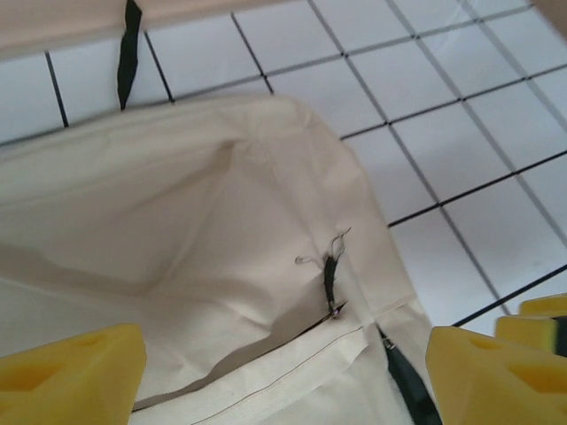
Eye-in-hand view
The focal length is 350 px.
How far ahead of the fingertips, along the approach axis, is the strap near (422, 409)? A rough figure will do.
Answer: Approx. 4 inches.
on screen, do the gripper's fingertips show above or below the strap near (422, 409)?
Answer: Above.
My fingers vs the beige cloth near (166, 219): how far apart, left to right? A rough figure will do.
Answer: Left by 4 inches.
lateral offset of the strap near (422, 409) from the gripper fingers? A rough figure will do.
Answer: Right by 4 inches.
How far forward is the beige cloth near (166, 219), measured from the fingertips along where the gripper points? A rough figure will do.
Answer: Approx. 7 inches.
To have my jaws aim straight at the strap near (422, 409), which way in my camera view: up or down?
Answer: Down.
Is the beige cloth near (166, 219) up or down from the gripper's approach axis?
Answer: Down.
